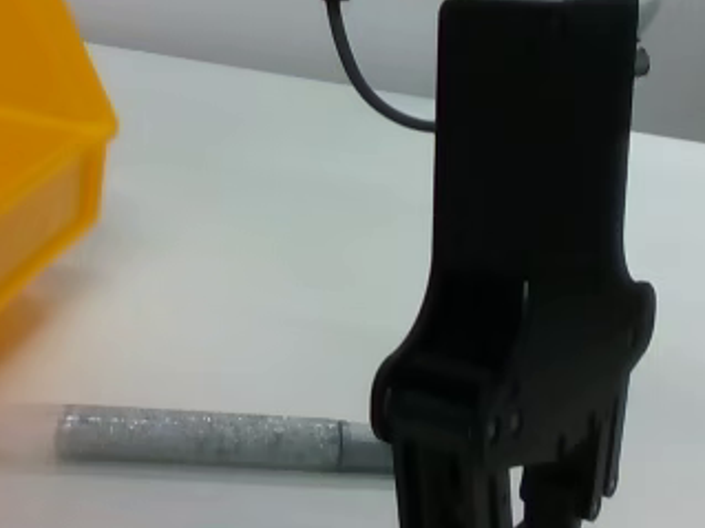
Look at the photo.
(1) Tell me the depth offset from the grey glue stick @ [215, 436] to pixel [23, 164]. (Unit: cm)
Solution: 8.6 centimetres
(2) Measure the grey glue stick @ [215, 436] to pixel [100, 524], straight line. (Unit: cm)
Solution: 4.4 centimetres
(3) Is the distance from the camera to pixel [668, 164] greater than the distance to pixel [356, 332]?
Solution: yes
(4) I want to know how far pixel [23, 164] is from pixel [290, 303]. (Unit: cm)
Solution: 11.0 centimetres
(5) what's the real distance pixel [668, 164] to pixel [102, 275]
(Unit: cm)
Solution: 35.5 centimetres
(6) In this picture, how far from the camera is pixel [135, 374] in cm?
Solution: 43.5 centimetres
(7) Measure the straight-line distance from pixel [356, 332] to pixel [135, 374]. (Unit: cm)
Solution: 8.9 centimetres
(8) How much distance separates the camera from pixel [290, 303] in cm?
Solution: 50.1 centimetres
